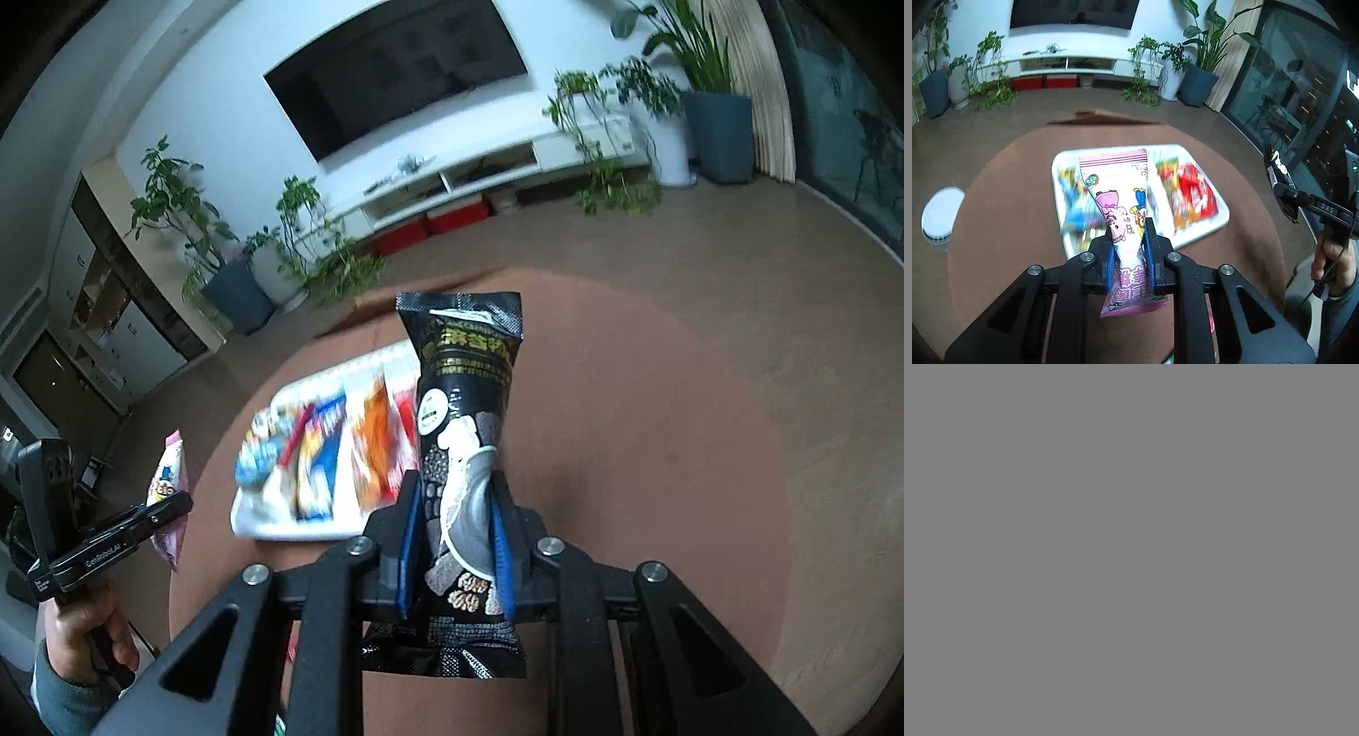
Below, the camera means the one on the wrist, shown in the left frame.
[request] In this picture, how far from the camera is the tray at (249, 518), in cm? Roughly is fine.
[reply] about 28 centimeters
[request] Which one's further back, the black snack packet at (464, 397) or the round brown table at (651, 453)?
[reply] the round brown table
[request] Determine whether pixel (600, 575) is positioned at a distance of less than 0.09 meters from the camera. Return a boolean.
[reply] true
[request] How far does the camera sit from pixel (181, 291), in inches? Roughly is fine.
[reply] about 80 inches
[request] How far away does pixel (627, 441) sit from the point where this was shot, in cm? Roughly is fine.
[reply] about 22 centimeters
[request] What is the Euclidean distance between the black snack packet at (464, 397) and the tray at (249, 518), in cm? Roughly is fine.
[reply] about 29 centimeters
